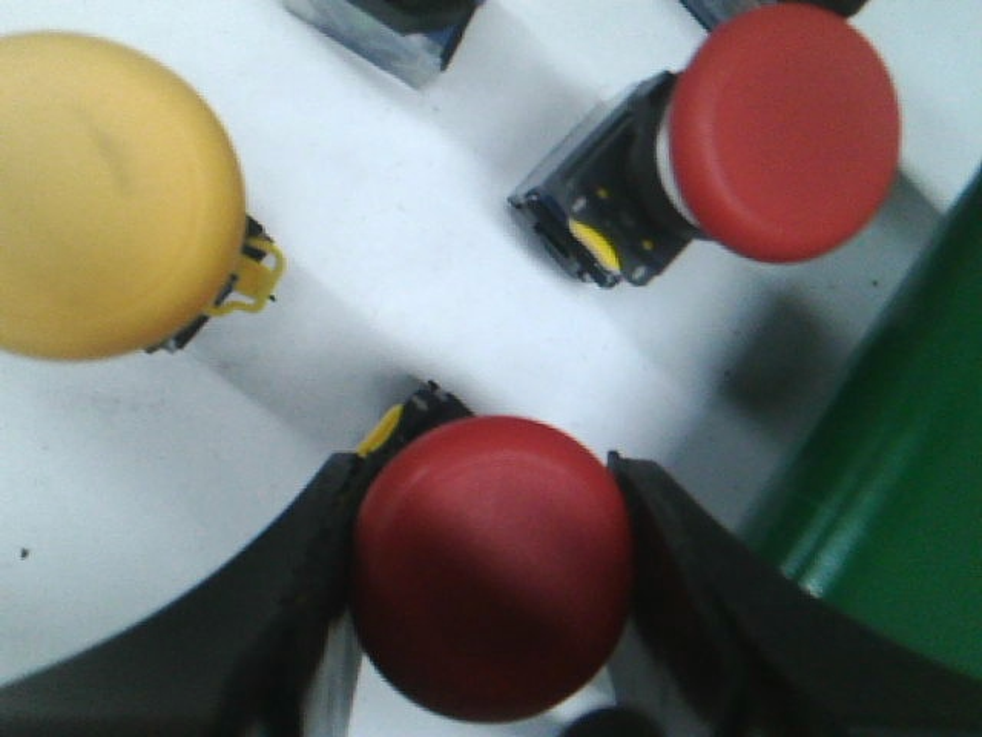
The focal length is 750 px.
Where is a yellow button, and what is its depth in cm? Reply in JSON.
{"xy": [102, 191], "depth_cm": 8.6}
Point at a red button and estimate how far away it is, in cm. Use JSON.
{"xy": [491, 564], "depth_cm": 9.8}
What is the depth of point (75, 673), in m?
0.063
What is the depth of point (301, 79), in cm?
16.3
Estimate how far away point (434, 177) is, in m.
0.173
